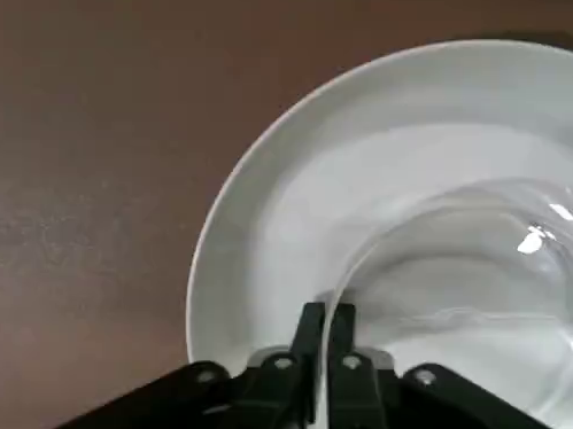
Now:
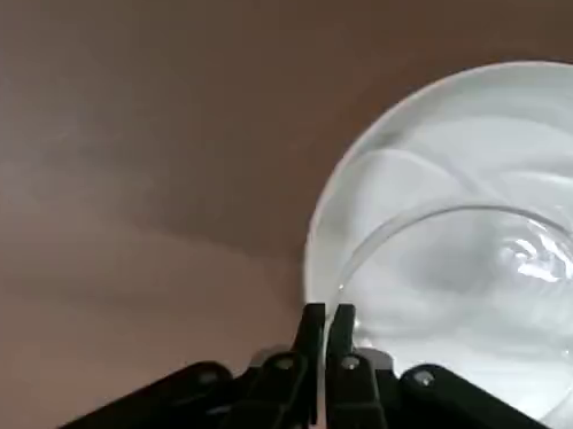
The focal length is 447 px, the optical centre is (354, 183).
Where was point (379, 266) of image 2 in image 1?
hidden
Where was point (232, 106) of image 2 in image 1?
[72, 189]
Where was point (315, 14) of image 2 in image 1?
[140, 53]
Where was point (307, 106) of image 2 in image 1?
[161, 168]
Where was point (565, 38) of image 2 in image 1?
[463, 6]
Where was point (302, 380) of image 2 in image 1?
on the gripper
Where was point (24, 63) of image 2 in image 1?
out of view
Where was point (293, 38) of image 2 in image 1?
[122, 89]
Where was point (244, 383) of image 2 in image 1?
on the gripper
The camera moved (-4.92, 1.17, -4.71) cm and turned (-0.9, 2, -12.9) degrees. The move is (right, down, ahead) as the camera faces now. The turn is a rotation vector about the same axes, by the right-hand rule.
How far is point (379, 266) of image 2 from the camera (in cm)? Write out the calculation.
In image 1: hidden, so can't triangulate
Estimated depth ≈ 17.3 cm
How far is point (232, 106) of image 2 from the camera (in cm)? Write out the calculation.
In image 1: (72, 189)
Lens distortion: small
With the camera's turn undone = (72, 189) rotated by (0.9, -2, 12.9) degrees = (56, 116)
Disparity in x = 56 - 232 = -176 px
Pixels from centre = 56 - 354 = -298 px
Depth = (focal length · move right - pixels from centre · move ahead) / disparity = (447 · (-4.92) - (-298) · (-4.71)) / (-176) = (-2199.24 - 1403.58) / (-176) = -3602.82 / (-176) = 20.5 cm
